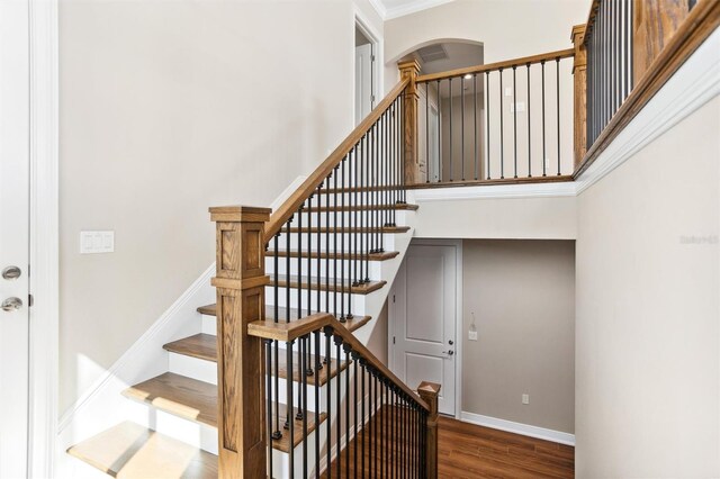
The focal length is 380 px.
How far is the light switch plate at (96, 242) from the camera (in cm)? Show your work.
Edge pixels: (79, 242), (114, 241)
Physical span ≈ 17.6 cm
Span in pixels = √((114 - 79)² + (242 - 241)²) = 35 px
Distance = focal length × physical span / span in pixels = 380 × 17.6 / 35 = 191.1 cm
